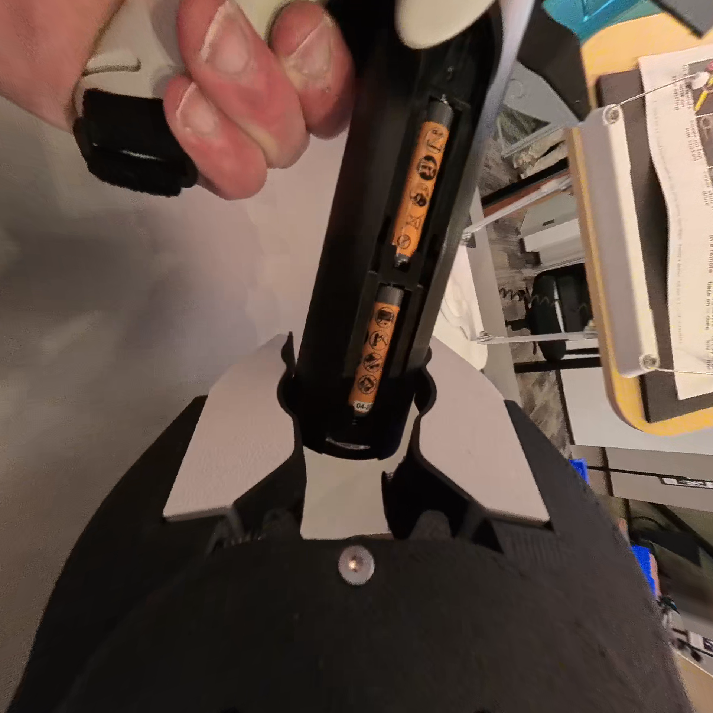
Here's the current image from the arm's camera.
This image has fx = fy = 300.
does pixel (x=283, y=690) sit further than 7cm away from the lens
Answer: no
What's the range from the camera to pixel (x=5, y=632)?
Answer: 0.108m
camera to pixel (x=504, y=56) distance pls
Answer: 0.078m
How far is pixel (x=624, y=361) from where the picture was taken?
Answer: 0.250m
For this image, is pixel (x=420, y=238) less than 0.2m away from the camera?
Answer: yes
